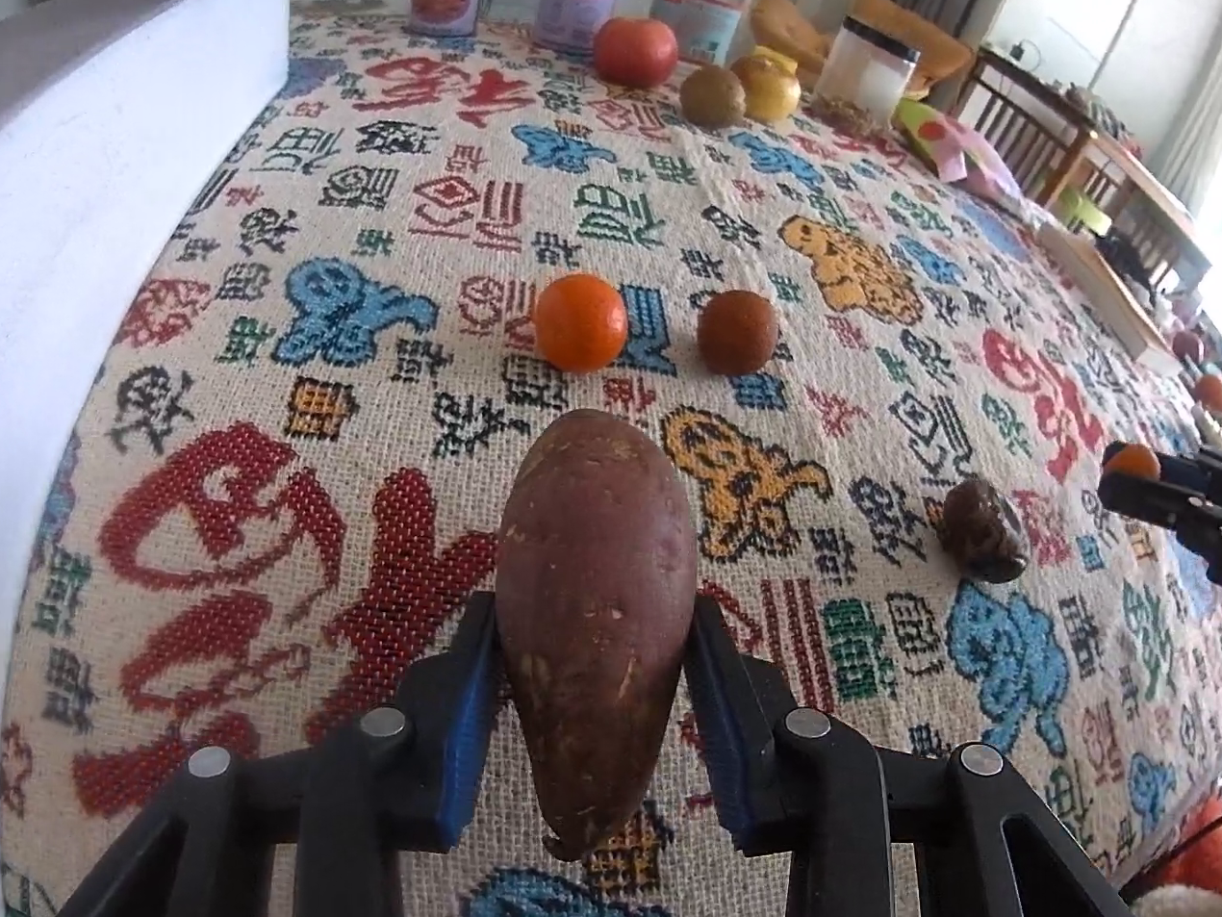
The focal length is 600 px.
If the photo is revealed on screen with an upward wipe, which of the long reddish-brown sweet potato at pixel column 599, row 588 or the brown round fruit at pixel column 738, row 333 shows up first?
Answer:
The long reddish-brown sweet potato.
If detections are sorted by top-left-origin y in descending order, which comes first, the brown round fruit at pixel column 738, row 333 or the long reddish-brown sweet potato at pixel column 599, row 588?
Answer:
The long reddish-brown sweet potato.
